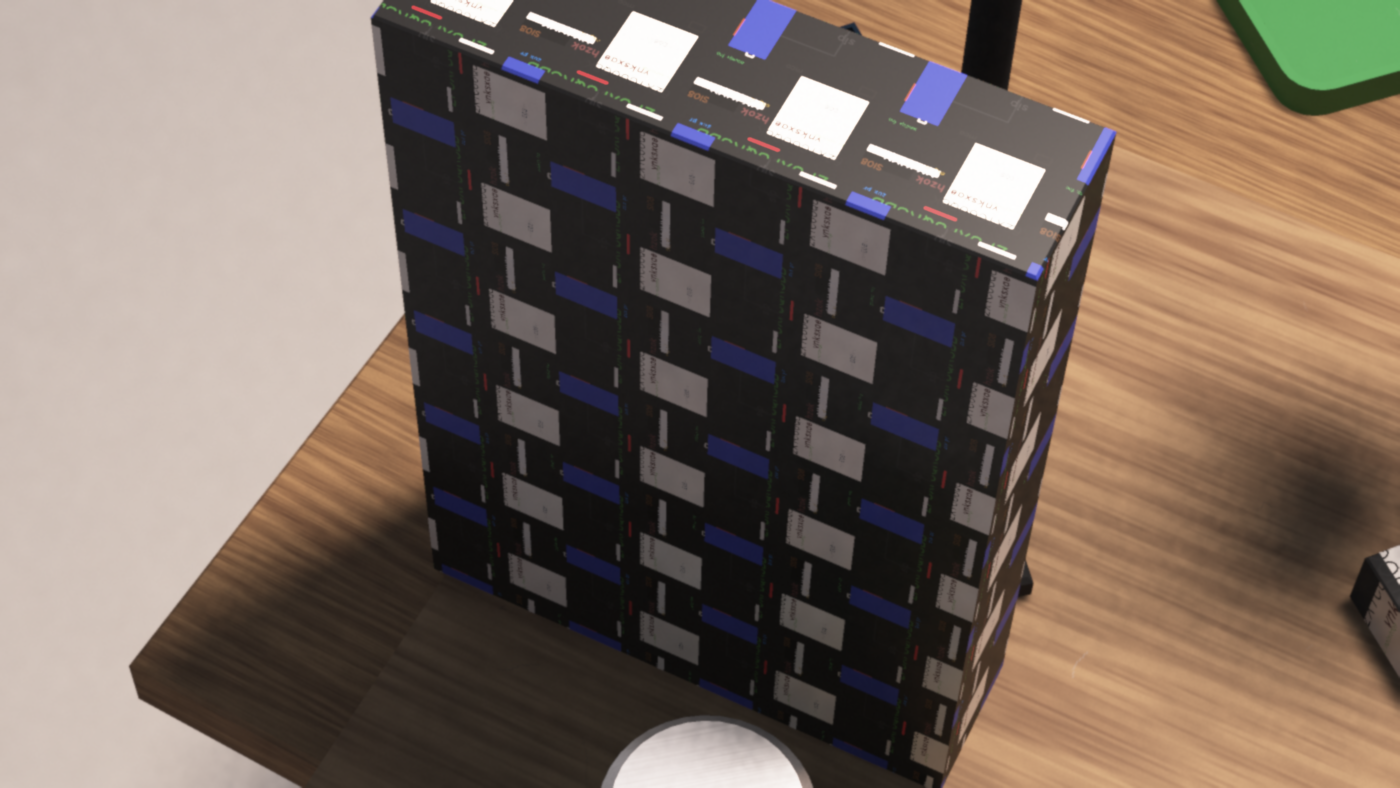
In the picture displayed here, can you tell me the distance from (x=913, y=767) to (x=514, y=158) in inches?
11.36

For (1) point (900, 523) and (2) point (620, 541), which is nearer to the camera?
(1) point (900, 523)

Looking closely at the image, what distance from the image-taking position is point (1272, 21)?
1.198m

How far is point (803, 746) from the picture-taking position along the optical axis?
100.6 centimetres

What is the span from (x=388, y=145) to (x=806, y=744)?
28.5 cm

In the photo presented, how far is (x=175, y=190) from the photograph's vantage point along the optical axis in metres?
2.128

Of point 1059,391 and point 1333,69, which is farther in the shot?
point 1333,69

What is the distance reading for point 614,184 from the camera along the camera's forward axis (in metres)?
0.805

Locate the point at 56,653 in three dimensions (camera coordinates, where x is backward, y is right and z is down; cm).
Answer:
(-190.7, -42.6, 17.2)

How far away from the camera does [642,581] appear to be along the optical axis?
97.7 cm

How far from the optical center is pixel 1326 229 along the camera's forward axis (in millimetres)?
1140

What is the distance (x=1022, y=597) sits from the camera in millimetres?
1041

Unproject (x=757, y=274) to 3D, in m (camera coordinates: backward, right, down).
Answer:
(-0.807, 0.016, -0.033)

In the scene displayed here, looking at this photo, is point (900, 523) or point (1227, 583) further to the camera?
point (1227, 583)

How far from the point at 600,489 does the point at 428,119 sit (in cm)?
16.8

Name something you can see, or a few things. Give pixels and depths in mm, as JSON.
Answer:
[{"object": "box", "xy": [737, 343], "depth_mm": 838}]

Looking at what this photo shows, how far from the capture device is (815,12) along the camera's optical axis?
120.0 centimetres

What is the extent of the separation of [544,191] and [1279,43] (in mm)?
472
